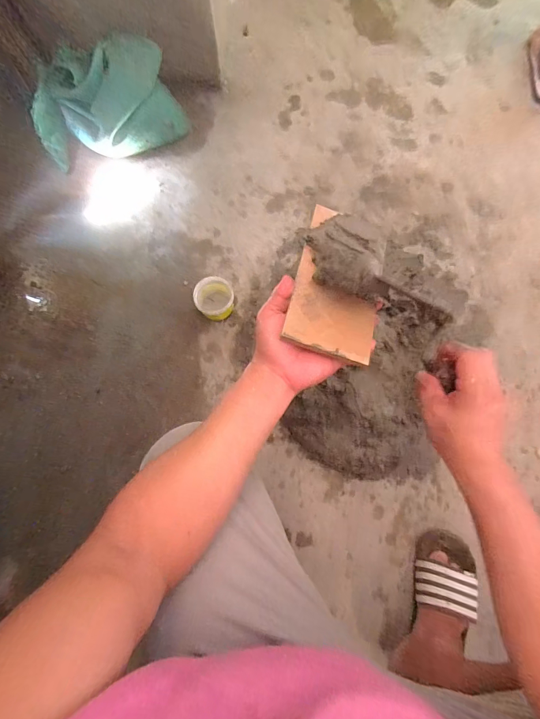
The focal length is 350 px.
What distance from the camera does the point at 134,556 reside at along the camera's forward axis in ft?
0.984

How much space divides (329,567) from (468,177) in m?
0.923

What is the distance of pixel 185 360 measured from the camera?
0.761 metres

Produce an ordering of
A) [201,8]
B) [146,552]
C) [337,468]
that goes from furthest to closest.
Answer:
[201,8] > [337,468] > [146,552]

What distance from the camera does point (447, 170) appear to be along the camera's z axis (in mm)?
851

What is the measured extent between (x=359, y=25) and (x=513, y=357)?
3.177 feet

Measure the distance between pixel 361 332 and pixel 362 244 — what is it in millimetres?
115

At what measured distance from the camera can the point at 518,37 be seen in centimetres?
94.7

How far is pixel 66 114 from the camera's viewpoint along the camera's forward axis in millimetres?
759

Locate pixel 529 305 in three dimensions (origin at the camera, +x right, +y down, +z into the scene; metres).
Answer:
(0.561, -0.116, 0.762)

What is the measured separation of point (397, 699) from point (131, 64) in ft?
3.408

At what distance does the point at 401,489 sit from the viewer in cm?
70.1

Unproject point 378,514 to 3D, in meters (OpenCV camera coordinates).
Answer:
(0.212, 0.304, 0.692)

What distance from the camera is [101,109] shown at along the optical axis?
73.4 cm

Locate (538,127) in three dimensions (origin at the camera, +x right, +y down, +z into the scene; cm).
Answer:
(67.7, -58.5, 89.0)

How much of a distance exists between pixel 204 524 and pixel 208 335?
0.478 m

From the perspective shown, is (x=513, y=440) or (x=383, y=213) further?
(x=383, y=213)

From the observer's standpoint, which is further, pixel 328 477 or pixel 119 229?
pixel 119 229

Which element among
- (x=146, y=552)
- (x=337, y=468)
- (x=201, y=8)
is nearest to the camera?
(x=146, y=552)

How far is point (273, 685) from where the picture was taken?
25.2 centimetres

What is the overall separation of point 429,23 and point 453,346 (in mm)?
1082

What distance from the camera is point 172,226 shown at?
820 millimetres
